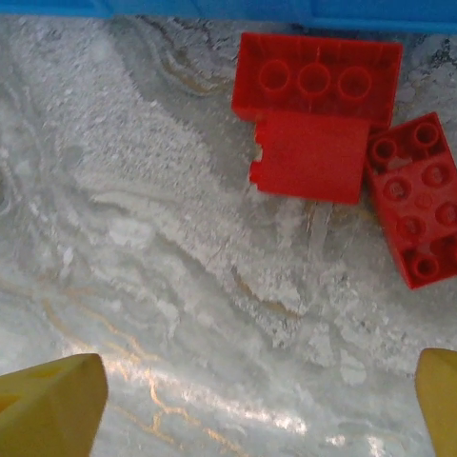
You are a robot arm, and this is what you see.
Input: If I want the fingers aimed exactly at the blue bin at (430, 16), how do I shift them without going forward? In centimetres, please. A rough figure will do. Count right and down as positive.
Output: (6, -8)
Input: How far to go forward till I'm level with the blue bin at (430, 16)? In centimetres, please. A rough figure will do.
Output: 8
